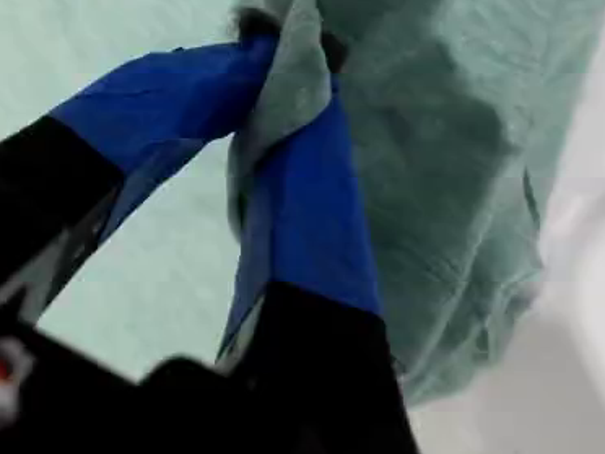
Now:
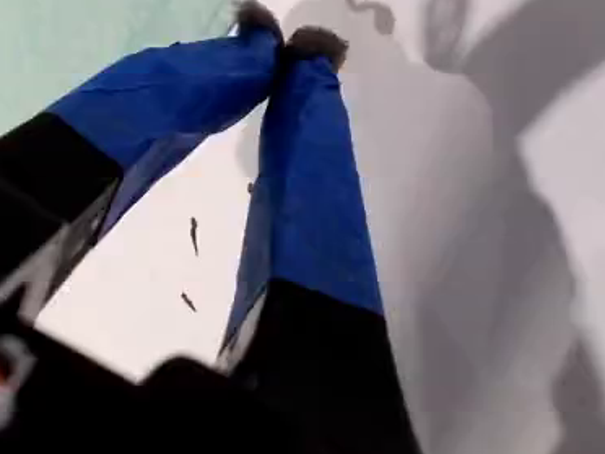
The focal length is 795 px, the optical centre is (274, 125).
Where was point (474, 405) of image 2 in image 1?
out of view
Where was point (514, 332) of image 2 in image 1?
out of view
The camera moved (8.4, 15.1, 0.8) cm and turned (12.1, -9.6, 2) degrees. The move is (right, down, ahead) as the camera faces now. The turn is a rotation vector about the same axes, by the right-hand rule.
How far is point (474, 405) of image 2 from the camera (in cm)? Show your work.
In image 1: out of view, so can't triangulate
Estimated depth ≈ 18.0 cm
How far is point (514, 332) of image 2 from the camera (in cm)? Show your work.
In image 1: out of view, so can't triangulate
Estimated depth ≈ 17.1 cm
